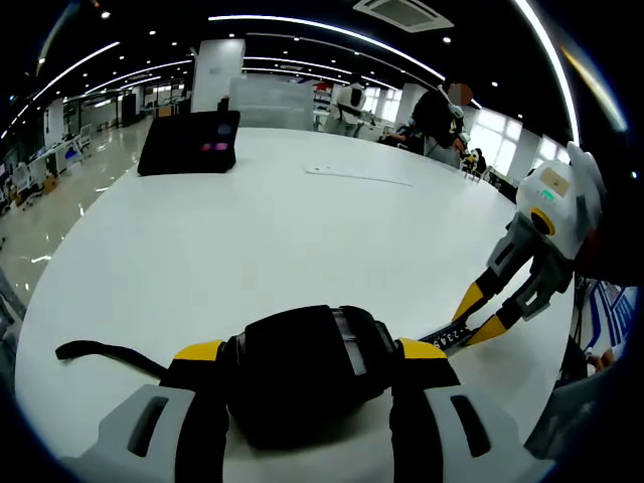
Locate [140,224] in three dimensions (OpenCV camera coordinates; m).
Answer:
(-0.244, -0.029, 0.219)

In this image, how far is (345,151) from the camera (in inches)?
27.81

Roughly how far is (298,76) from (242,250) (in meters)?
6.969

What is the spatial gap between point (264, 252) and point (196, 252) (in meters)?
0.077

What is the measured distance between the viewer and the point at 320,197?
35.8 centimetres

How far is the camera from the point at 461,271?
0.267 m

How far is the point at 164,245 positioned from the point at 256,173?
0.253 meters

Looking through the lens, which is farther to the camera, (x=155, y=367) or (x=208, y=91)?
(x=208, y=91)

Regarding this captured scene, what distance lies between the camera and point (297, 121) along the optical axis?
976 millimetres

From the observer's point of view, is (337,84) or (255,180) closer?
(255,180)

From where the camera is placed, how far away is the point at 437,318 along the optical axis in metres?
0.192

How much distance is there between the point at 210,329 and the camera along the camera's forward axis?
0.476ft

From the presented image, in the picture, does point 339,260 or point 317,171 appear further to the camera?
point 317,171

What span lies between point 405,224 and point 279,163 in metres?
0.314

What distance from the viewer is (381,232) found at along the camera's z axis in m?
0.304

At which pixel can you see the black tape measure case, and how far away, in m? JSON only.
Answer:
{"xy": [306, 376], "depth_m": 0.065}

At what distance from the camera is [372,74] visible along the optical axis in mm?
4767

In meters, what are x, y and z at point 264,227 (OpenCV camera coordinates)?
(-0.066, -0.022, 0.263)
